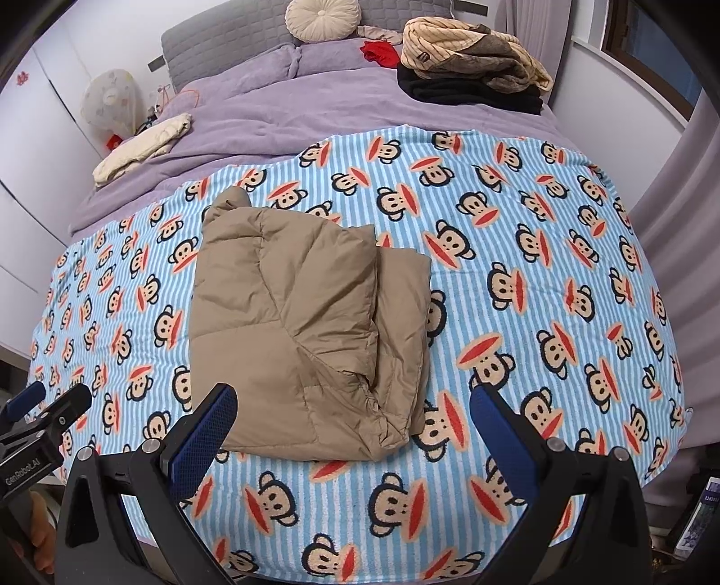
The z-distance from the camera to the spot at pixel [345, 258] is 27.0 cm.
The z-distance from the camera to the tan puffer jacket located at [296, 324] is 26.5 cm.
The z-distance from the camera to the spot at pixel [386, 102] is 58.8 cm.
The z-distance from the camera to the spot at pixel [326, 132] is 56.4 cm.
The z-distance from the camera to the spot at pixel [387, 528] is 23.9 cm.
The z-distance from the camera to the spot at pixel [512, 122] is 53.4 cm.
